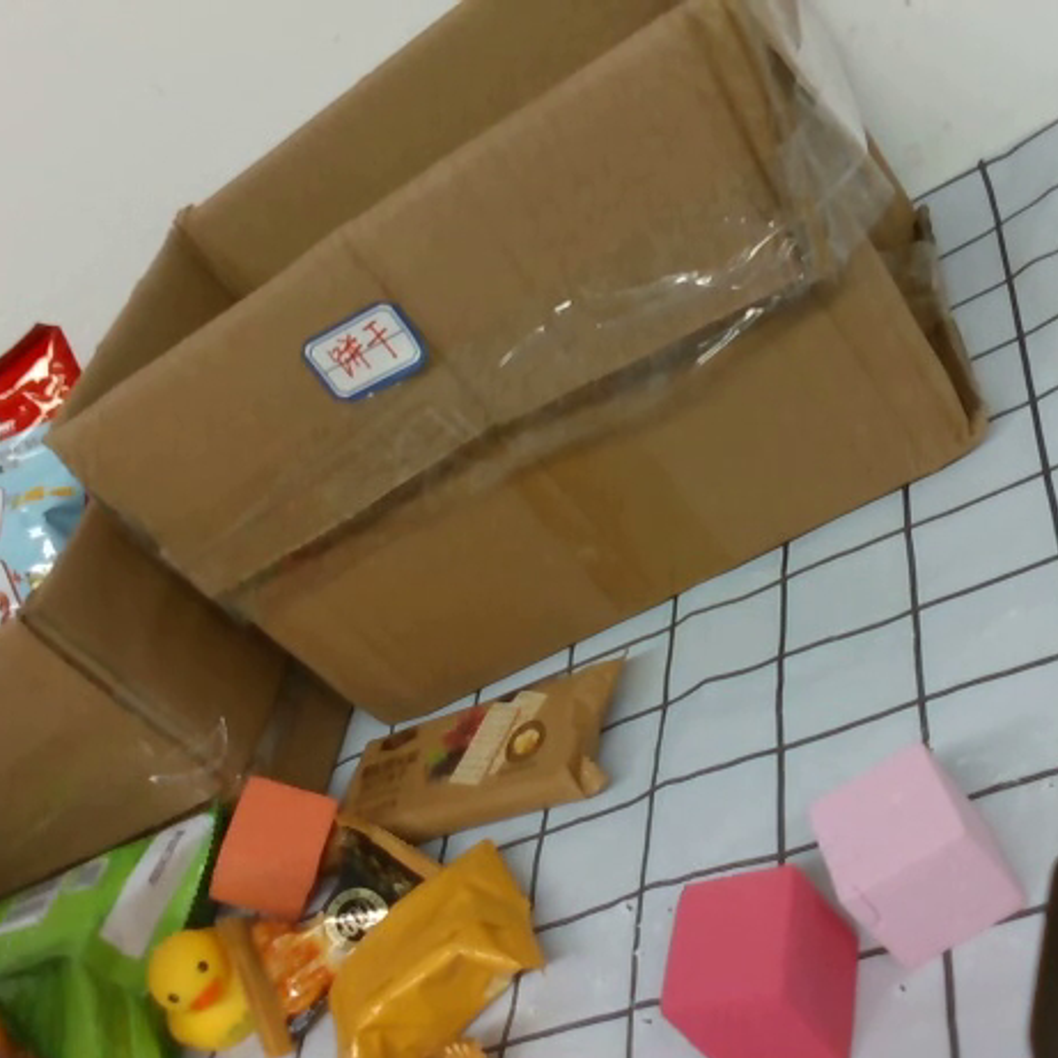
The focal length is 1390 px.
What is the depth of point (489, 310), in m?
0.436
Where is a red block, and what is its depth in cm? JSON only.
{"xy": [760, 969], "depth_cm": 34.3}
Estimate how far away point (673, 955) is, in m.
0.364
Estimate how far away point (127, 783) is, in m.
0.546
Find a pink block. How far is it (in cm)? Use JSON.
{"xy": [912, 845], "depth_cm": 34.3}
